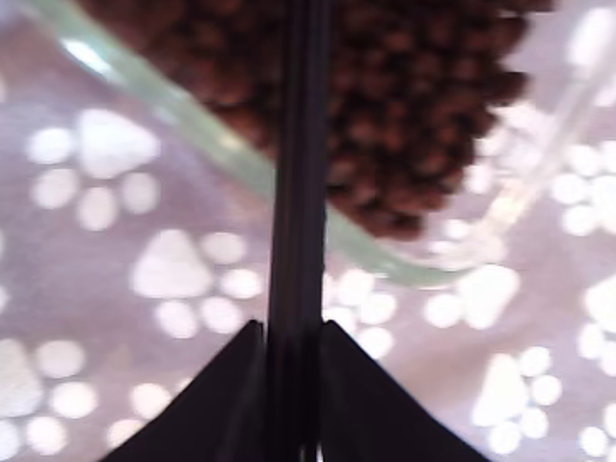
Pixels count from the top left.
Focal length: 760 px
> Of point column 613, row 179 and point column 7, row 250, which one is farther from the camera?
Options: point column 7, row 250 | point column 613, row 179
point column 613, row 179
> Of point column 86, row 161 and point column 302, row 412, which one is farther from the camera?
Options: point column 302, row 412 | point column 86, row 161
point column 86, row 161
> Of point column 457, row 456 and point column 343, row 288, which one is farther from the camera?
Options: point column 457, row 456 | point column 343, row 288
point column 343, row 288
> What's the distance from my viewpoint to point column 248, row 238?
Options: 0.394 metres | 0.056 metres | 0.108 metres | 0.206 metres
0.206 metres
